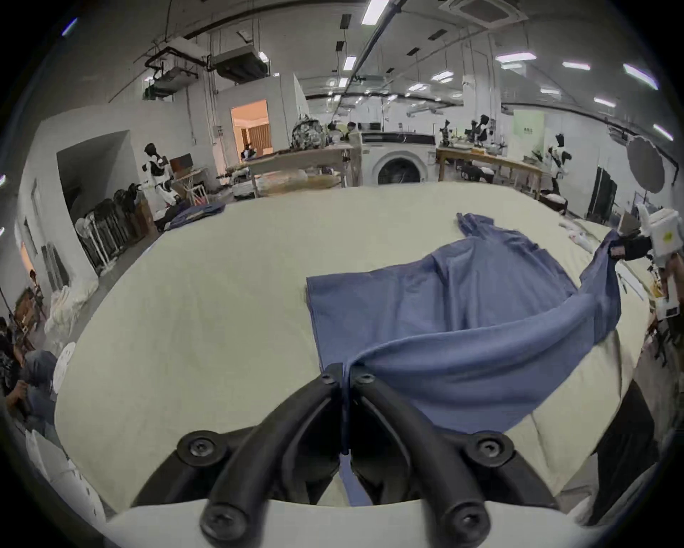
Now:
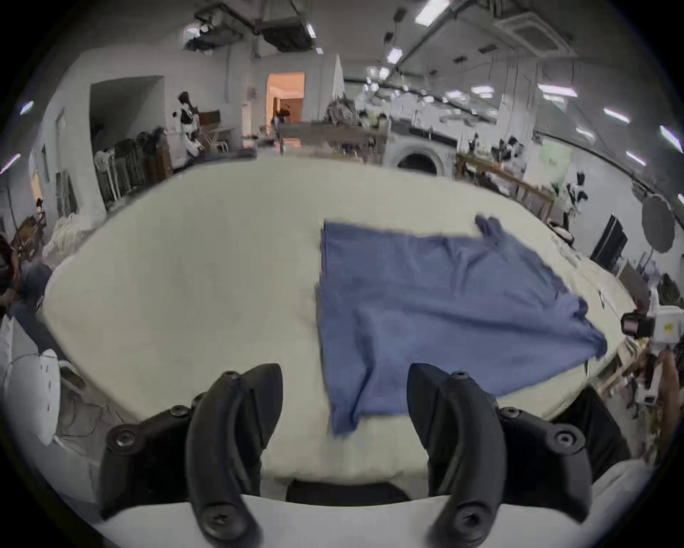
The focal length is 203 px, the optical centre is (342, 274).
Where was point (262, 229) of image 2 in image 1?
[233, 339]
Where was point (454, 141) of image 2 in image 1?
[431, 138]
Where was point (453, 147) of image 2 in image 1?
[432, 144]
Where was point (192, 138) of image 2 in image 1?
[167, 188]
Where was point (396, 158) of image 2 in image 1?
[375, 168]
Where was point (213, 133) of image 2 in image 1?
[187, 179]
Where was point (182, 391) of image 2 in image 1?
out of view
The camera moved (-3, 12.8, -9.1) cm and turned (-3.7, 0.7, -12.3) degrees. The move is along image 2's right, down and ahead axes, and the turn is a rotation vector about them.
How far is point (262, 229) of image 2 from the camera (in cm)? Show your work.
In image 1: (233, 339)
Lens distortion: too large to triangulate
Estimated depth ≈ 35.8 cm
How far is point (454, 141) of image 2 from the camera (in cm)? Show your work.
In image 1: (431, 138)
Lens distortion: too large to triangulate
Estimated depth ≈ 123.5 cm
